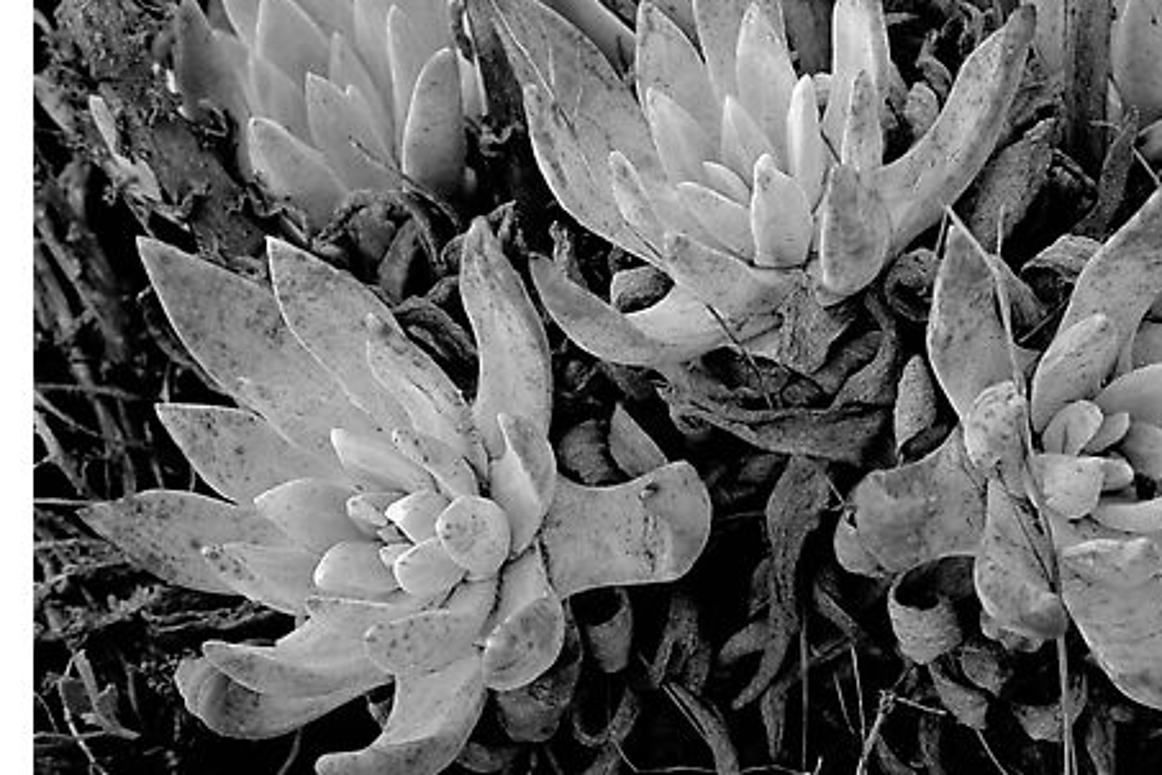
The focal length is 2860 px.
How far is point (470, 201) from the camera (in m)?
0.731
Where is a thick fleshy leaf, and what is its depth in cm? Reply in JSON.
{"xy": [573, 114], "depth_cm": 66.4}
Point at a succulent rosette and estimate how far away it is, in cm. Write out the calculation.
Position in the image: (383, 509)
Edge pixels: (142, 252), (557, 653)
Apparent span = sqrt((557 - 142)^2 + (653 - 252)^2) = 577 px
Physical span ≈ 13.2 cm
Depth = focal length * physical span / apparent span = 2860 * 13.2 / 577 = 65.4 cm
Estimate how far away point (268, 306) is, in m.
0.685
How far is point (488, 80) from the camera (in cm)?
72.1
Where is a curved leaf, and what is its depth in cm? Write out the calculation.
Position in the image: (247, 347)
Edge pixels: (139, 239), (370, 429)
Apparent span = sqrt((370 - 139)^2 + (429 - 239)^2) = 299 px
Physical span ≈ 7.1 cm
Depth = focal length * physical span / apparent span = 2860 * 7.1 / 299 = 67.9 cm
